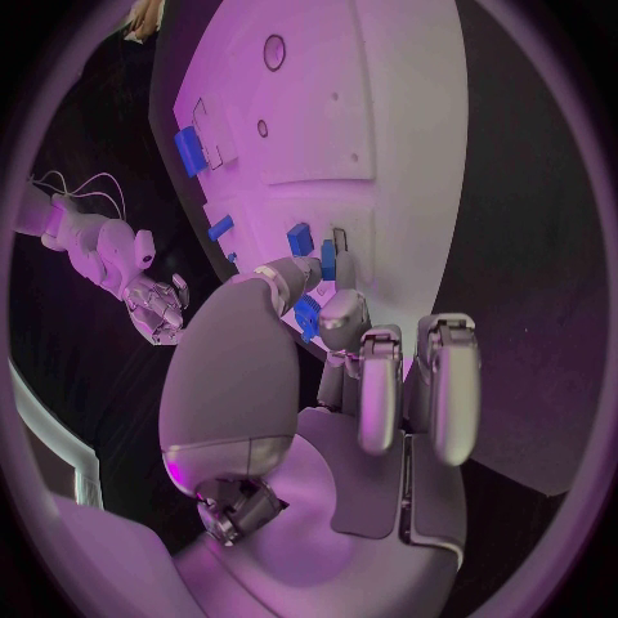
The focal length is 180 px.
Which object lies further away from the lens, the spot at pixel (314, 125) or the spot at pixel (299, 164)?
=> spot at pixel (299, 164)
Tell me the distance from the viewpoint to the spot at pixel (256, 135). Answer in mm. Number only.
=> 119
the spot at pixel (157, 238) or the spot at pixel (425, 207) nearer to camera
=> spot at pixel (425, 207)
Please verify whether the lens is less than 140 mm from the spot at pixel (370, 148). Reply YES or NO.
=> YES
Guess how far the spot at pixel (379, 144) is from the lens. Answer in mm. Number only.
=> 78
What's the distance between the spot at pixel (299, 164) and the spot at pixel (379, 144) in mm? Number only.
=> 60
